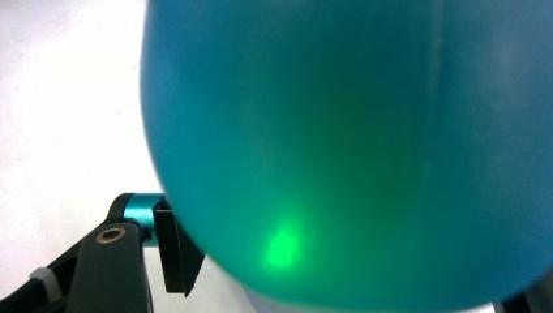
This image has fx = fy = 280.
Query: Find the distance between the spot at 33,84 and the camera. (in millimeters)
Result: 251mm
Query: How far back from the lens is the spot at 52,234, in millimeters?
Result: 182mm
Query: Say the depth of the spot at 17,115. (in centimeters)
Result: 23.2cm
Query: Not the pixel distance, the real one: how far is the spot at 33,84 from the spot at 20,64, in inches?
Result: 1.3in
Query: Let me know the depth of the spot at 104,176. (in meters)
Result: 0.203m
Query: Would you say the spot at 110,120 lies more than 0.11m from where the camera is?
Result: Yes
